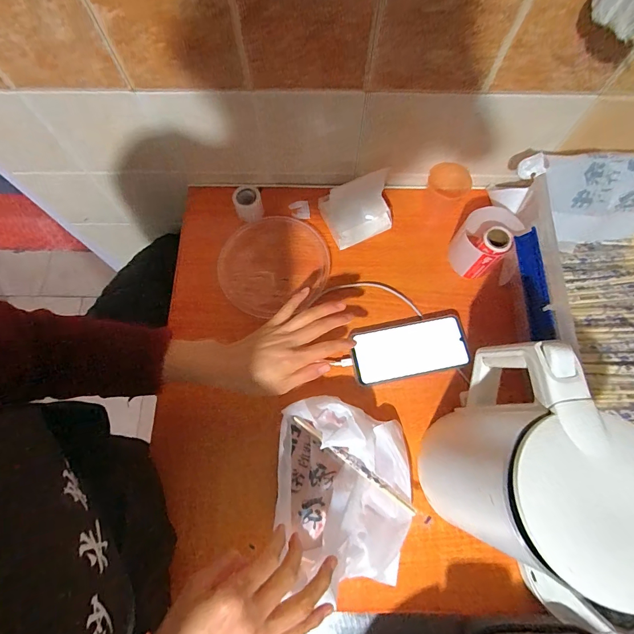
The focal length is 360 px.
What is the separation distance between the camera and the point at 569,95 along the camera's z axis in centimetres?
46.4

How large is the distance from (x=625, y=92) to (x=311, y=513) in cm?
66.6

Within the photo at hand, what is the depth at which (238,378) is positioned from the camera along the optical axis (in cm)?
41.1

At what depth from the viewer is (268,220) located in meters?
0.60

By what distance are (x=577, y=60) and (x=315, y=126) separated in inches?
12.75

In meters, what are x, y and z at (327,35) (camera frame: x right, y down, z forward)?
(0.012, -0.309, 0.395)

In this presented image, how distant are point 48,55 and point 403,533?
708 mm

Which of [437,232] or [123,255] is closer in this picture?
[437,232]

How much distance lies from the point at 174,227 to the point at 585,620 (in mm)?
878

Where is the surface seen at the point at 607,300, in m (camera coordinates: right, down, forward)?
(0.409, -0.023, 0.506)

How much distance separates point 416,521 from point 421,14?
23.21 inches

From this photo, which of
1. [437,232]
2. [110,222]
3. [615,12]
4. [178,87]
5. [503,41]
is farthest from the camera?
[110,222]

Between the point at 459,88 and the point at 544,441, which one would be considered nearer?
the point at 544,441

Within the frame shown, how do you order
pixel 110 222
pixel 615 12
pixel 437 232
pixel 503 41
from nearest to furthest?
pixel 615 12
pixel 503 41
pixel 437 232
pixel 110 222

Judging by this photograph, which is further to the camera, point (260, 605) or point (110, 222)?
point (110, 222)

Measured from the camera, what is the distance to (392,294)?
1.877ft

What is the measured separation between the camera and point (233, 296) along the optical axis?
1.882ft

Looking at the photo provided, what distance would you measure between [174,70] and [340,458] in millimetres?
528

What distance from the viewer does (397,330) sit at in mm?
538

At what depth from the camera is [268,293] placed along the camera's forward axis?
0.57 metres

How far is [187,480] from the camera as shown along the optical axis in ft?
1.61

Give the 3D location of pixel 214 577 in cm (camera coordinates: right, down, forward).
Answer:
(-8.9, 22.4, 31.0)

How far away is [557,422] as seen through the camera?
28.1 centimetres
